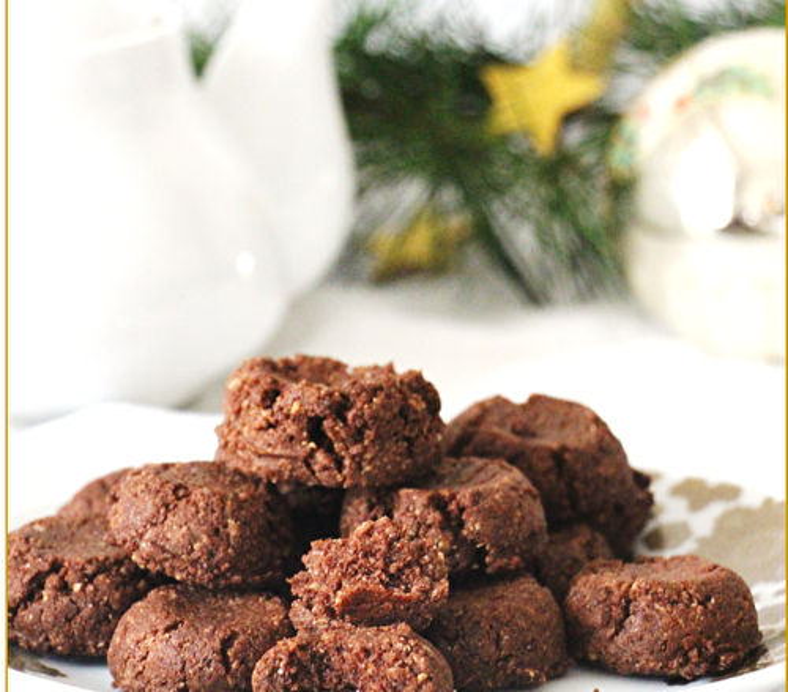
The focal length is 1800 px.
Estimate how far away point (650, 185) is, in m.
0.531
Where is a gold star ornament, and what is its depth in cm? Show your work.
Position in the image: (539, 95)
Endpoints: (490, 114), (598, 74)
Size in the image = sqrt((598 - 490)^2 + (114 - 74)^2) = 115 px
True size ≈ 3.6 cm
Depth = focal length * true size / size in the image = 1800 * 3.6 / 115 = 56.3 cm
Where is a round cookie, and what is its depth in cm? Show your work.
Position in the image: (330, 423)
Endpoints: (224, 413), (442, 431)
Size in the image = sqrt((442 - 224)^2 + (431 - 413)^2) = 219 px
True size ≈ 4.5 cm
Depth = focal length * true size / size in the image = 1800 * 4.5 / 219 = 37.0 cm
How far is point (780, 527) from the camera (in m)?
0.403
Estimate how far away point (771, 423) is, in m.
0.500
